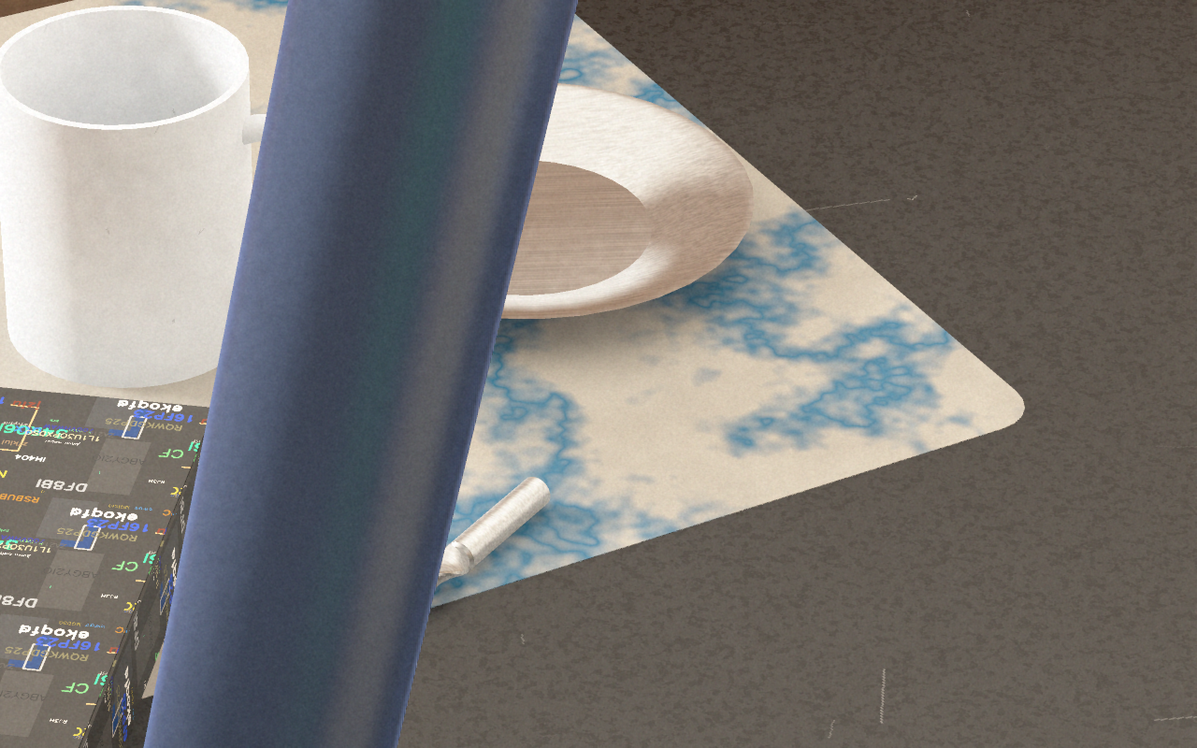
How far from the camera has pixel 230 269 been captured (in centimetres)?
149.4

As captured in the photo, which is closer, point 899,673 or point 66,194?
point 899,673

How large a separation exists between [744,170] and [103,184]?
27.3 cm

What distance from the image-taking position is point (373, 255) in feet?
2.349

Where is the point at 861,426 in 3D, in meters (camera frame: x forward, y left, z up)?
(1.484, -0.094, -0.019)

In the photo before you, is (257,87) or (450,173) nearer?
(450,173)

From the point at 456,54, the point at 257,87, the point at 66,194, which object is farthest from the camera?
the point at 257,87

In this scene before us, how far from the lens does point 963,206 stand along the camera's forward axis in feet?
5.300

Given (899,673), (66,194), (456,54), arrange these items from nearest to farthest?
(456,54) → (899,673) → (66,194)

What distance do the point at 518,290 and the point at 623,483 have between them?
0.413ft

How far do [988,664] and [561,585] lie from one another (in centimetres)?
14.6

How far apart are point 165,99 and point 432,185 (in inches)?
32.90

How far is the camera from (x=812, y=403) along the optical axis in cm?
149.6

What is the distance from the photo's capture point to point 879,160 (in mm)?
1644

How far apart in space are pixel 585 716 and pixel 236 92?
271 millimetres

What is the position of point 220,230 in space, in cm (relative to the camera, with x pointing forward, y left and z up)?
(148.0, 13.4, 5.1)

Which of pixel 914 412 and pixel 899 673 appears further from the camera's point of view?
pixel 914 412

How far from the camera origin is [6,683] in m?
1.290

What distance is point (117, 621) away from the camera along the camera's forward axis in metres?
1.318

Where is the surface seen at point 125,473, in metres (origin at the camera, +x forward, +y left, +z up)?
(1.387, 0.157, -0.033)

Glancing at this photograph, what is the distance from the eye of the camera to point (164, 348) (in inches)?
58.64

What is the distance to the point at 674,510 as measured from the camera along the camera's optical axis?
143.8 cm

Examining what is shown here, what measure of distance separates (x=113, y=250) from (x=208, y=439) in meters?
0.707
